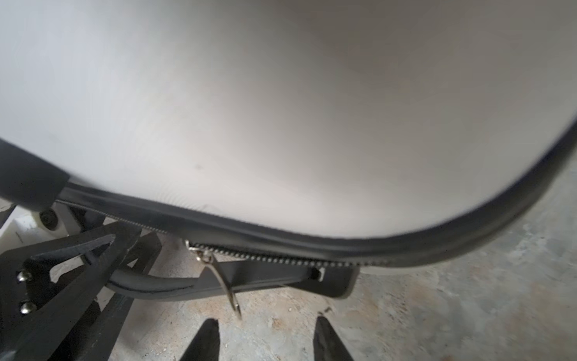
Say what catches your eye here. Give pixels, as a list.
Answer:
- black zipper band (425, 251)

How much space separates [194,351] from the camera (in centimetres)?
7.0

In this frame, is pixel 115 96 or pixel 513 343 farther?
pixel 513 343

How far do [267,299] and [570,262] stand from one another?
162 mm

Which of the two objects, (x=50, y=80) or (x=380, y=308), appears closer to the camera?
(x=50, y=80)

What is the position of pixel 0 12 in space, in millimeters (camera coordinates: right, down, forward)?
(-56, -31, 46)

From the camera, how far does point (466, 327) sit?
0.478 feet

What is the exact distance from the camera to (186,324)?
196 mm

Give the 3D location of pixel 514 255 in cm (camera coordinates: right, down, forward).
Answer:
(11.7, 3.7, 15.1)

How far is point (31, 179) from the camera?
0.197ft

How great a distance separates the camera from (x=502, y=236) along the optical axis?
156mm

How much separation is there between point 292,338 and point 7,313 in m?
0.160

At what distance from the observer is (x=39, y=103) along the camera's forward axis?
0.056m

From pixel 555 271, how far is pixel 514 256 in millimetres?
15

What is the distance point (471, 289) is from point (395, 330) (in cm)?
4.4

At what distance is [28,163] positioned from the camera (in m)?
0.060

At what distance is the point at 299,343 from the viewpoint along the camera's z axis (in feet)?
0.546
